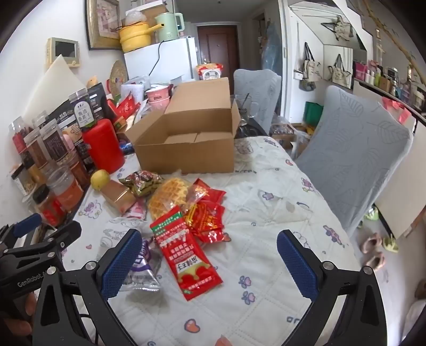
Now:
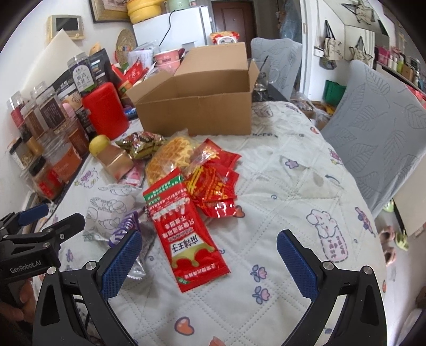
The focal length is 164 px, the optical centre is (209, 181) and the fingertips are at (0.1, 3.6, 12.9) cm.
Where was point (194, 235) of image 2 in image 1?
[194, 256]
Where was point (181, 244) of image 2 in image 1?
[184, 263]
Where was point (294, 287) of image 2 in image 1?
[275, 290]
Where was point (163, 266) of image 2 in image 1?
[170, 282]
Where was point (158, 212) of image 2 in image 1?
[164, 240]
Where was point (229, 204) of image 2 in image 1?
[218, 232]
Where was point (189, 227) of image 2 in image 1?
[190, 251]
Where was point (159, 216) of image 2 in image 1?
[165, 244]
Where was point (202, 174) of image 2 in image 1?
[196, 210]
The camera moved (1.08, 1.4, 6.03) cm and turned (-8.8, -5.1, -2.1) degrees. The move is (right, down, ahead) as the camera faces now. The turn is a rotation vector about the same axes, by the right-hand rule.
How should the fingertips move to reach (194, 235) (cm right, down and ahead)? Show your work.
Same point in image 1: (194, 256)
Lens distortion: too large to triangulate
Depth ≈ 16.2 cm
Right of the camera ≈ -1.6 cm
Down from the camera ≈ 5.5 cm
Offset = (right, down, depth) - fingertips = (-1.6, 5.5, 16.2) - (0.1, 3.6, 12.9) = (-1.7, 1.9, 3.3) cm
Between the fingers? no
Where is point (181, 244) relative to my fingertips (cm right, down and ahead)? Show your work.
Same point in image 1: (184, 263)
Lens distortion: too large to triangulate
Depth ≈ 16.3 cm
Right of the camera ≈ -3.0 cm
Down from the camera ≈ 6.6 cm
Offset = (right, down, depth) - fingertips = (-3.0, 6.6, 16.3) - (0.1, 3.6, 12.9) = (-3.1, 3.0, 3.4) cm
Between the fingers? no
